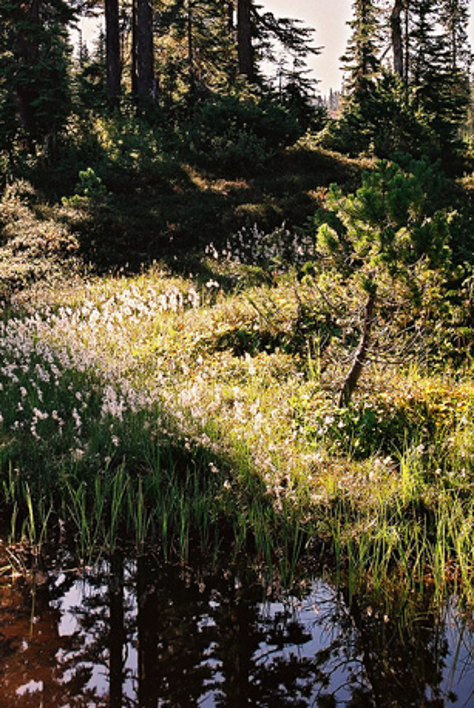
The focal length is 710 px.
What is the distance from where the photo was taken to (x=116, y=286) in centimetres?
1124

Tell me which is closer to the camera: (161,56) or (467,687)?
(467,687)

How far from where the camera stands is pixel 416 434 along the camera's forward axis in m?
5.64

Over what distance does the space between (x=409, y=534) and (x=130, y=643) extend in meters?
1.78

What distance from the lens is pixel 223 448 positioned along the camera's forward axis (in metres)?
5.63

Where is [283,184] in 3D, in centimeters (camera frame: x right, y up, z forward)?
(105, 386, 1597)

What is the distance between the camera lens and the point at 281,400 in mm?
6544

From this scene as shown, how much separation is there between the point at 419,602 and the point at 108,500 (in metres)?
2.28

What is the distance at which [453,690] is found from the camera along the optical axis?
3327mm

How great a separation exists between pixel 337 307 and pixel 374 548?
304cm

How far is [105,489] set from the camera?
510cm

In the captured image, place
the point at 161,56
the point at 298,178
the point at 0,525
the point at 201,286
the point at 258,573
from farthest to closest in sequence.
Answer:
the point at 161,56 > the point at 298,178 > the point at 201,286 > the point at 0,525 > the point at 258,573

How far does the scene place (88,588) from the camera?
428 cm

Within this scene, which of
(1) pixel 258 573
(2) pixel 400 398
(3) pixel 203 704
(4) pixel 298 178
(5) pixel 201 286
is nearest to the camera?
(3) pixel 203 704

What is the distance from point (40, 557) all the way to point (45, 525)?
259mm

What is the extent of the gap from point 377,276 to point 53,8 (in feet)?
61.0

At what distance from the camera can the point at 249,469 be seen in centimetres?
528

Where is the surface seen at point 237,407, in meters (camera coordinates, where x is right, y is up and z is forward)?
(0.00, -0.44, 6.01)

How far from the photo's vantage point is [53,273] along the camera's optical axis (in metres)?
12.2

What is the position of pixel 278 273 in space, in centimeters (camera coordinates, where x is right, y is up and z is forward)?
(60, 117, 1031)

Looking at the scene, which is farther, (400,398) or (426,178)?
(426,178)

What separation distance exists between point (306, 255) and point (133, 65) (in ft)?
61.5

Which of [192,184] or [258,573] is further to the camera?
[192,184]
